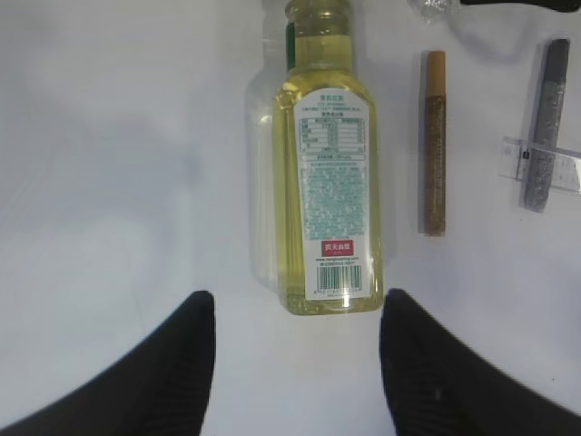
The camera is separated from the bottle at x=328, y=173 by 9.7 inches.
The spot at x=50, y=156 sits 11.0 inches from the camera.
The distance separating the bottle at x=328, y=173 and the spot at x=357, y=28 is roughly 5.1 inches.
Going straight from the spot at x=551, y=84 to the spot at x=336, y=400 covers 10.8 inches.
Measured point to point, the spot at x=562, y=246 and the spot at x=50, y=156 are 14.2 inches apart.
